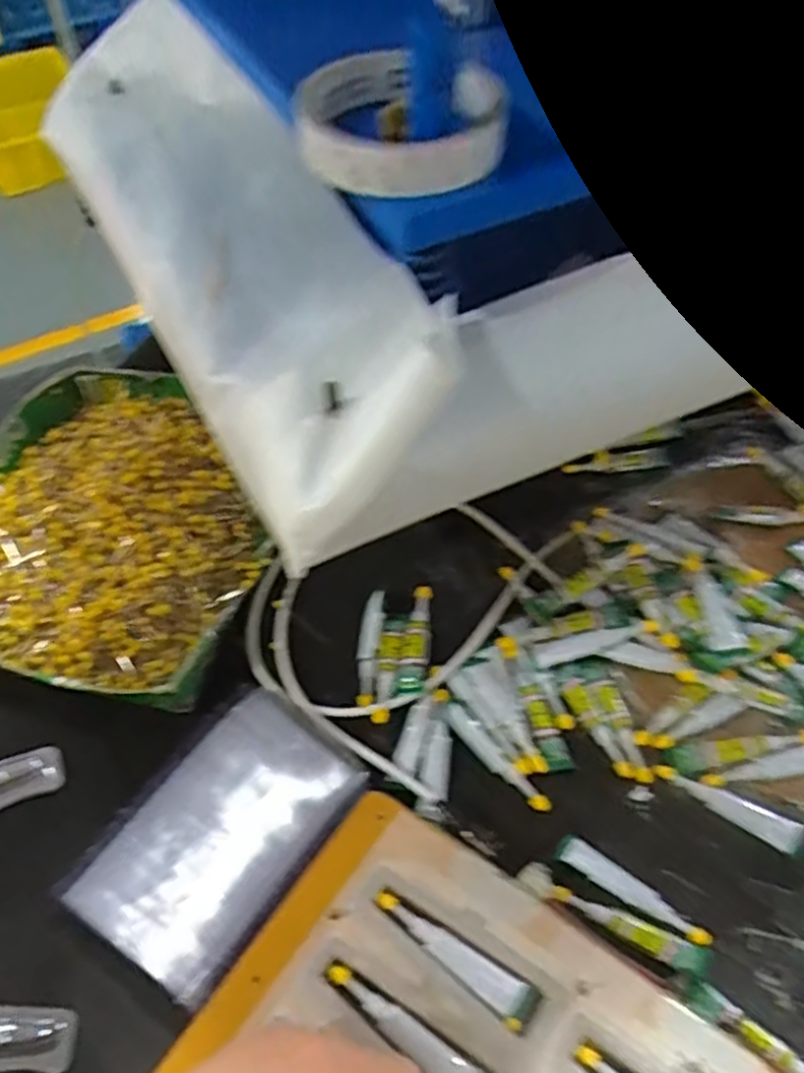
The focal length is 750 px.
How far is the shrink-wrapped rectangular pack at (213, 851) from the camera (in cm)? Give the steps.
Opposite edges: (315, 731), (123, 957)
Real span ≈ 16.2 cm
Span in pixels = √((315 - 123)² + (957 - 731)²) = 297 px
Distance = focal length × real span / span in pixels = 750 × 16.2 / 297 = 40.9 cm
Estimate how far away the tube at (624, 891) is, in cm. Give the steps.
Opposite edges: (561, 842), (711, 945)
Real span ≈ 9.8 cm
Span in pixels = √((711 - 561)² + (945 - 842)²) = 182 px
Distance = focal length × real span / span in pixels = 750 × 9.8 / 182 = 40.4 cm
